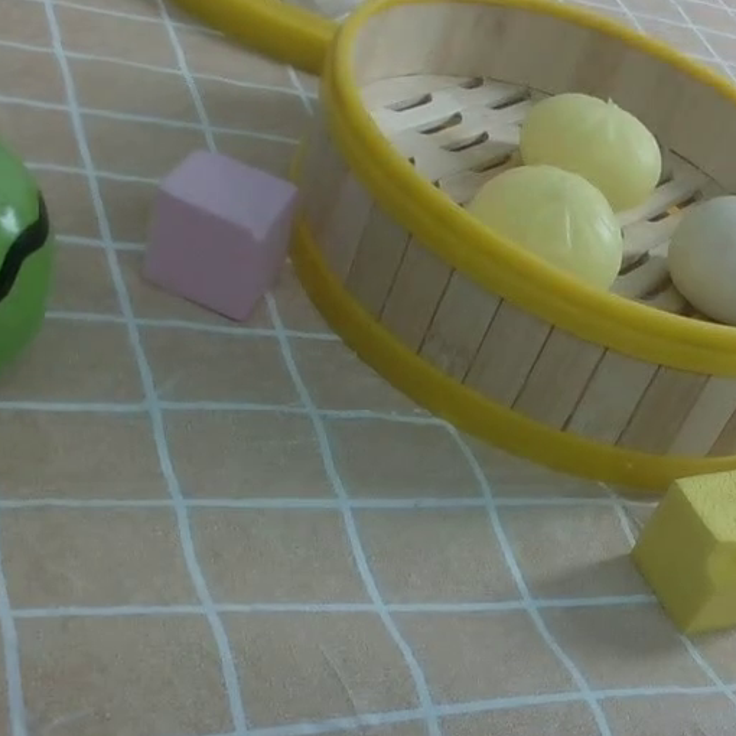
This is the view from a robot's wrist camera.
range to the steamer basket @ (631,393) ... 41.4cm.
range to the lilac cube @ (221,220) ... 40.2cm.
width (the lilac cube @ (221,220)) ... 4.4cm.
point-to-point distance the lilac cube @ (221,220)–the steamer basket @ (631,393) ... 13.8cm.
